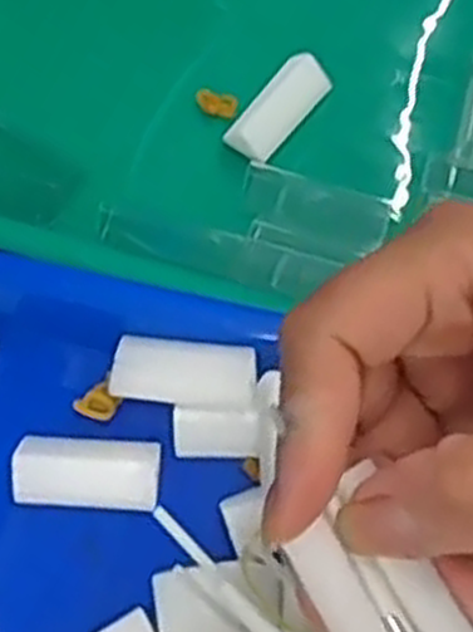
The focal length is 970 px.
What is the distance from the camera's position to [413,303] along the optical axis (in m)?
0.20

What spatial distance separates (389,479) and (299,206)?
17.3cm

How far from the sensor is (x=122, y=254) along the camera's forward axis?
338 mm

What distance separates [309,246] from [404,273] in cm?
14.5

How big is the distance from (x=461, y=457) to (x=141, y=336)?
156 millimetres

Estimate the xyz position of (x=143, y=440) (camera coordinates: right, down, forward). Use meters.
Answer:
(-0.031, 0.040, 0.329)

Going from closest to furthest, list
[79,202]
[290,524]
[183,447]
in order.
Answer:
[290,524] < [183,447] < [79,202]

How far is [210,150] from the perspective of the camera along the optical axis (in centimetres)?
37.5

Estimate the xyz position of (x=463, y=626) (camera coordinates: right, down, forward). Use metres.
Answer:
(0.044, 0.059, 0.205)

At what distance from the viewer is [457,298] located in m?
0.20

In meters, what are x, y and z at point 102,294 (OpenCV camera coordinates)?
(-0.045, -0.007, 0.326)

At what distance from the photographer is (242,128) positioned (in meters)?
0.36

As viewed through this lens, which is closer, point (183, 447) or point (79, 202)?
point (183, 447)

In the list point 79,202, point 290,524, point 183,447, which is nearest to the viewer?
point 290,524

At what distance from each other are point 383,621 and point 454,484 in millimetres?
35

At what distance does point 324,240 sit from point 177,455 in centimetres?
8.9

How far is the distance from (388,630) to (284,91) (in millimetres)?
221

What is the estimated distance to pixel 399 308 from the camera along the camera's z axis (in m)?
0.20

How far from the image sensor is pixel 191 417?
318mm

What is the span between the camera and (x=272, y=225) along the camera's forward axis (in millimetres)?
353

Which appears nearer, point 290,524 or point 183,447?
point 290,524

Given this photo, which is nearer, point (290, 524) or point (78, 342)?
point (290, 524)

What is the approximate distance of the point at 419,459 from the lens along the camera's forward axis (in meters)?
0.20
